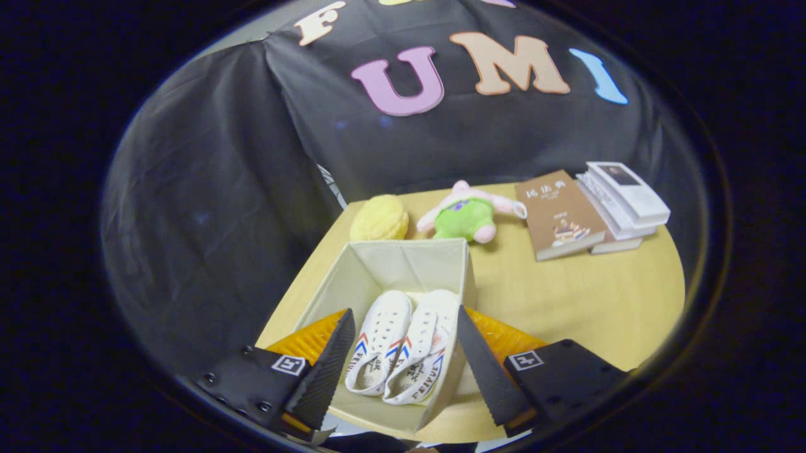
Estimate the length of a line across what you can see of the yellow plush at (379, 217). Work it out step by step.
Real size ≈ 14.0 cm
Edge pixels: (354, 218), (408, 216)
Size in pixels = sqrt((408 - 354)^2 + (218 - 216)^2) = 54 px
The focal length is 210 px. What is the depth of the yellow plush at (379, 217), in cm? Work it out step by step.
Depth = focal length * real size / size in pixels = 210 * 14.0 / 54 = 54.4 cm
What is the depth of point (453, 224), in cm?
41.5
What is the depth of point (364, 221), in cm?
50.9
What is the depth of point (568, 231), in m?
0.33
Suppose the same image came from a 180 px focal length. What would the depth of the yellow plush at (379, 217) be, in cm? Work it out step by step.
Depth = focal length * real size / size in pixels = 180 * 14.0 / 54 = 46.7 cm
